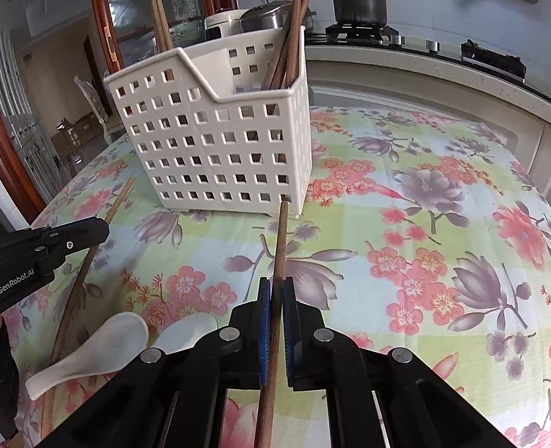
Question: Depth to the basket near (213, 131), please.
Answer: 164 millimetres

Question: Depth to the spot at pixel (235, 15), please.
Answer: 906 millimetres

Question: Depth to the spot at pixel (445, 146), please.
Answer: 277 millimetres

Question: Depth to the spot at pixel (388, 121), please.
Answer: 343 millimetres

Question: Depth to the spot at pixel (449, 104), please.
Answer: 422 millimetres

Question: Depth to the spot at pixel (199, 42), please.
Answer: 1260 millimetres

